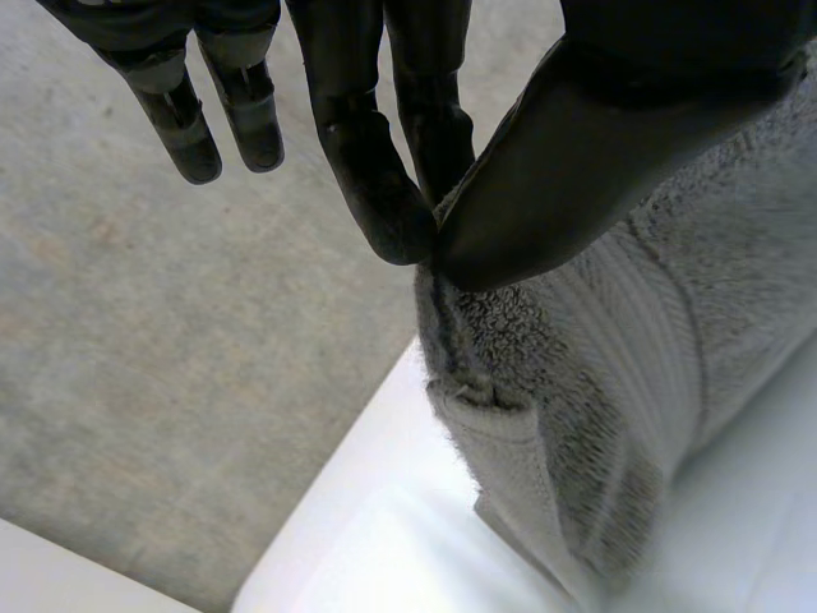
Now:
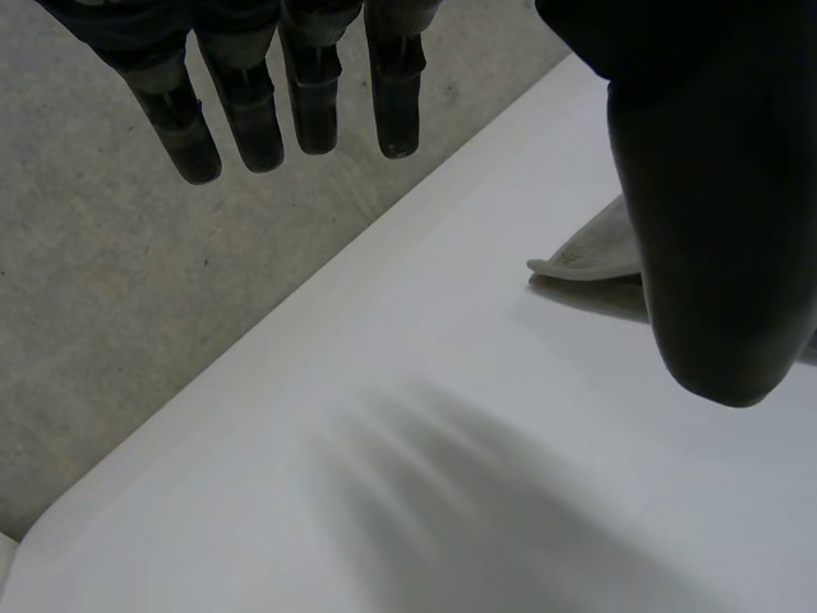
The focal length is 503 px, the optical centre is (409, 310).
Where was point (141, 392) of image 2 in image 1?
[292, 476]
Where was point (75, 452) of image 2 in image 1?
[251, 538]
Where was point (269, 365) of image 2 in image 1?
[405, 434]
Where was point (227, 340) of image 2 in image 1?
[352, 416]
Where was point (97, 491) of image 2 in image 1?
[285, 567]
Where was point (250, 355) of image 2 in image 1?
[381, 427]
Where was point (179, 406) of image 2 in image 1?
[329, 482]
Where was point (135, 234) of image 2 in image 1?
[264, 345]
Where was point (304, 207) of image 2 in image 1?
[391, 287]
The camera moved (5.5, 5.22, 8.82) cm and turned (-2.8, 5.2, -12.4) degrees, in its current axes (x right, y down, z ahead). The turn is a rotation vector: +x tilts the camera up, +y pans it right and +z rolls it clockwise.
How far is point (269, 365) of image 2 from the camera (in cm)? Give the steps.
In image 1: (405, 434)
Lens distortion: small
With the camera's turn undone = (405, 434) rotated by (2.8, -5.2, 12.4) degrees = (336, 401)
Parallax in x = 336 - 269 = 67 px
Pixels from centre = 336 - 409 = -73 px
Depth = (focal length * move right - pixels from centre * move ahead) / parallax = (503 * 5.5 - (-73) * 8.82) / 67 = (2766.5 - (-643.86)) / 67 = 3410.36 / 67 = 50.9 cm
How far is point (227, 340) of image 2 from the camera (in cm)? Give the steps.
In image 1: (352, 416)
Lens distortion: small
With the camera's turn undone = (352, 416) rotated by (2.8, -5.2, 12.4) degrees = (287, 373)
Parallax in x = 287 - 227 = 60 px
Pixels from centre = 287 - 409 = -122 px
Depth = (focal length * move right - pixels from centre * move ahead) / parallax = (503 * 5.5 - (-122) * 8.82) / 60 = (2766.5 - (-1076.04)) / 60 = 3842.54 / 60 = 64.0 cm
